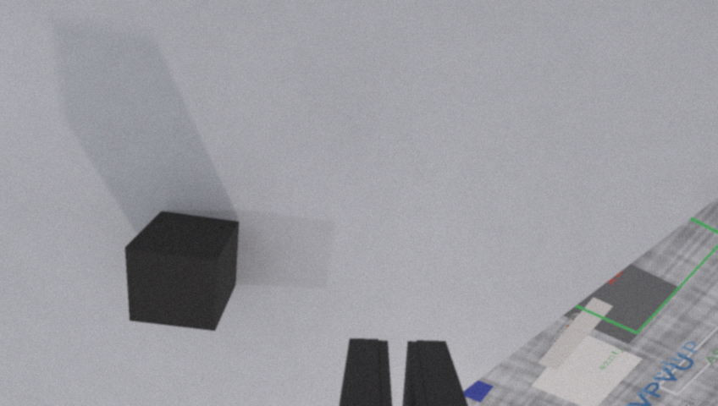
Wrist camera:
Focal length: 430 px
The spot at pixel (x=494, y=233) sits 23.7 centimetres from the camera.
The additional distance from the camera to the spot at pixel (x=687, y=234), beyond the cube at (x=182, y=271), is 4.2 centimetres.
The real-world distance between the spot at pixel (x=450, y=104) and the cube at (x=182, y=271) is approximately 14.8 centimetres.
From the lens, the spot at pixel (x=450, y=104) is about 20.9 centimetres away.
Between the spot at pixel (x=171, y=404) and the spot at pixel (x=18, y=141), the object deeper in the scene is the spot at pixel (x=171, y=404).
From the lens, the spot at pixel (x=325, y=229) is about 23.5 centimetres away.
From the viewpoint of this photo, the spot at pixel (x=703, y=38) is 19.8 centimetres away.
